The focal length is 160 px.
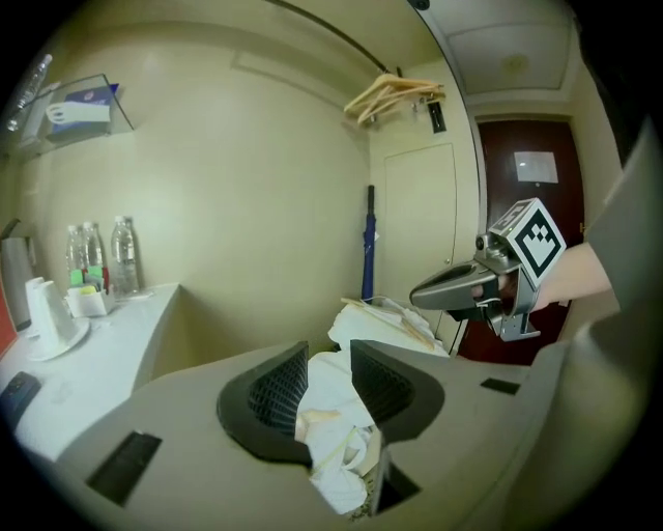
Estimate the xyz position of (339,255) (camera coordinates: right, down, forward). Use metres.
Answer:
(0.048, -0.037, 0.775)

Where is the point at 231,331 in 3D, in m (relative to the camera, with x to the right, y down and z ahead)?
(-0.358, 0.251, 0.492)

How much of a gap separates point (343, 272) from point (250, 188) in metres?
0.569

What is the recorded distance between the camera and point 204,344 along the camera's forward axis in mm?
429

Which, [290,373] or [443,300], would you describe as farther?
[443,300]

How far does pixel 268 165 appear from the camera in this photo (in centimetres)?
49.3

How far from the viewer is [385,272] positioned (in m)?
0.874

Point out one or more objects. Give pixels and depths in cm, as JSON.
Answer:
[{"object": "robe", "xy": [333, 403], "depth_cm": 40.7}, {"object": "door", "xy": [420, 228], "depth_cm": 69.9}]

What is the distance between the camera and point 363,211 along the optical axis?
33.37 inches

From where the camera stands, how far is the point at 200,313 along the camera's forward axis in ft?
1.372

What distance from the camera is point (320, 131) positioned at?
59.7 cm

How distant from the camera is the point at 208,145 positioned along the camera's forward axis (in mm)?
351

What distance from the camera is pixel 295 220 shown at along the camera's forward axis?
599 millimetres

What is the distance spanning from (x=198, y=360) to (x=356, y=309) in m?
0.640

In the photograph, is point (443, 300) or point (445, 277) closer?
point (443, 300)

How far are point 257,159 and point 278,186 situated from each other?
122 millimetres

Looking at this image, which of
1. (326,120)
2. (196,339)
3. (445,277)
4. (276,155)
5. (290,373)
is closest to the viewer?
(290,373)

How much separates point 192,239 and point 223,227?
0.338 feet
